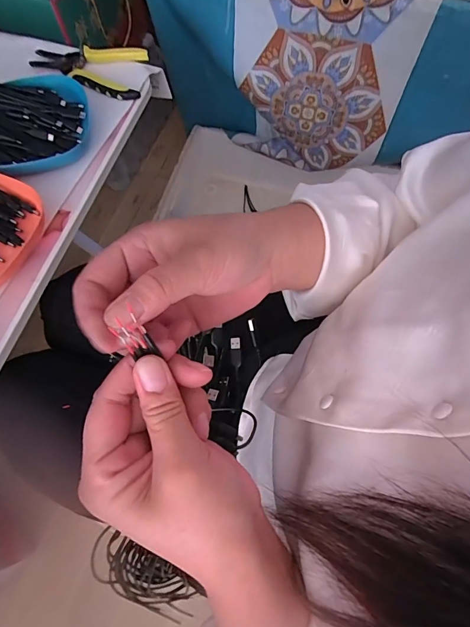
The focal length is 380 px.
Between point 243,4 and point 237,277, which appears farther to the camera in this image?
point 243,4

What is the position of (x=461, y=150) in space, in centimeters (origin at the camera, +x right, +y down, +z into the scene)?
(17.1, -12.3, 28.9)

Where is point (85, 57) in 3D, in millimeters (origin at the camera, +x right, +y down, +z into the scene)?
(-205, -349, 525)

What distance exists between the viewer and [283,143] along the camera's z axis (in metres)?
0.898

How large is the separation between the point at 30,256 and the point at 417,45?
72.1 cm

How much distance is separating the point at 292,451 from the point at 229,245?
0.161 metres

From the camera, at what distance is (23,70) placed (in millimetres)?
519

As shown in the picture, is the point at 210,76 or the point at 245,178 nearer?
the point at 210,76

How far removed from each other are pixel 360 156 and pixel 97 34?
1.997 ft

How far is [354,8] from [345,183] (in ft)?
1.599

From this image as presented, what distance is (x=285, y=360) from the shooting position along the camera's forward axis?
1.294ft

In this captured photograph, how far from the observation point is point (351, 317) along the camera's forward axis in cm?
27.4

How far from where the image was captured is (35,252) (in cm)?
41.9

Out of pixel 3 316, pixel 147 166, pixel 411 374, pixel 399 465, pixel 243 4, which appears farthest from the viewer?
pixel 147 166

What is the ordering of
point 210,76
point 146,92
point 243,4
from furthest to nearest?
point 210,76
point 243,4
point 146,92

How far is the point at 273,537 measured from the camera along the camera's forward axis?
215 millimetres

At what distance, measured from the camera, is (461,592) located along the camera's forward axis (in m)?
0.148

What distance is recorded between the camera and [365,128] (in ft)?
2.527

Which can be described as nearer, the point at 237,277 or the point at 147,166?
the point at 237,277

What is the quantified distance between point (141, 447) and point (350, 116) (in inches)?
30.67

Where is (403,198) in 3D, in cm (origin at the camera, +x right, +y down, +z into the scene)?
(13.8, -9.4, 31.5)

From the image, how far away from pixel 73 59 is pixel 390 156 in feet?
2.059

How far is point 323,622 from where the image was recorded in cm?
18.1
